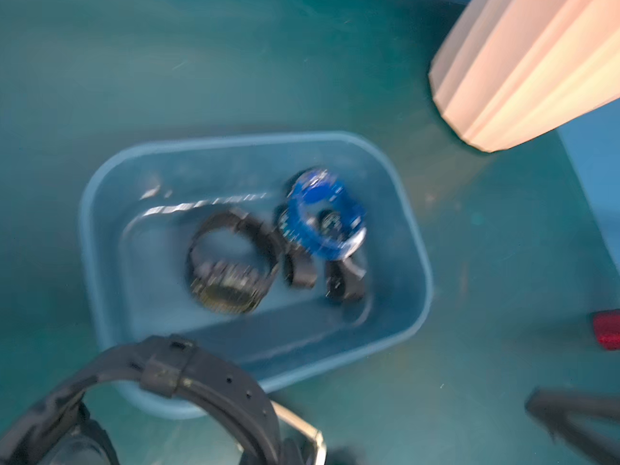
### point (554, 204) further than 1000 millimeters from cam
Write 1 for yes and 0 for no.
0

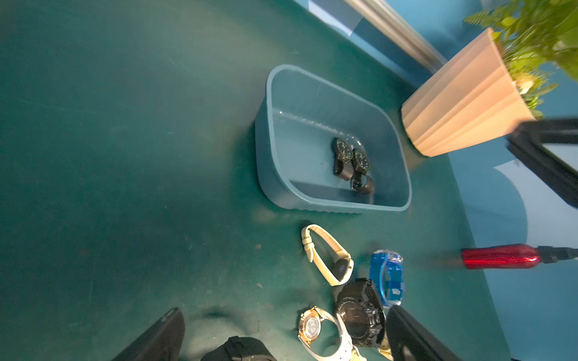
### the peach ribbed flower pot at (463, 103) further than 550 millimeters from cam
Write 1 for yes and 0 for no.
0

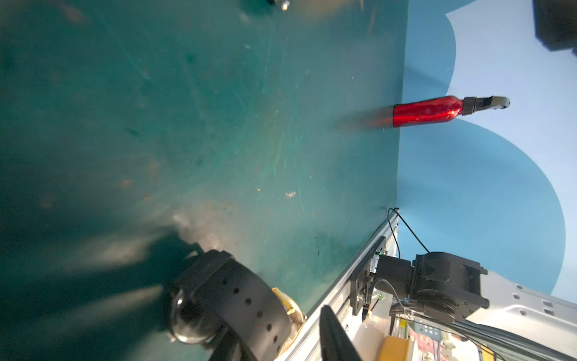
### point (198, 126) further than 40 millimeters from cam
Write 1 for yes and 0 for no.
1

